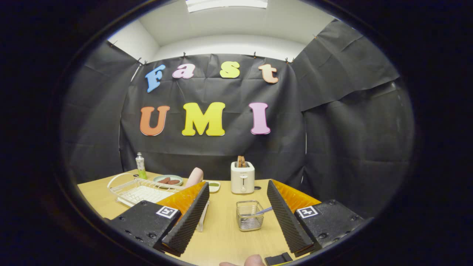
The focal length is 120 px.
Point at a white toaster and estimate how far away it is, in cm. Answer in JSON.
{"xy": [242, 180], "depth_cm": 55.2}
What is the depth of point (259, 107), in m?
0.953
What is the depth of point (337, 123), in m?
0.568
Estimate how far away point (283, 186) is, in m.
0.119
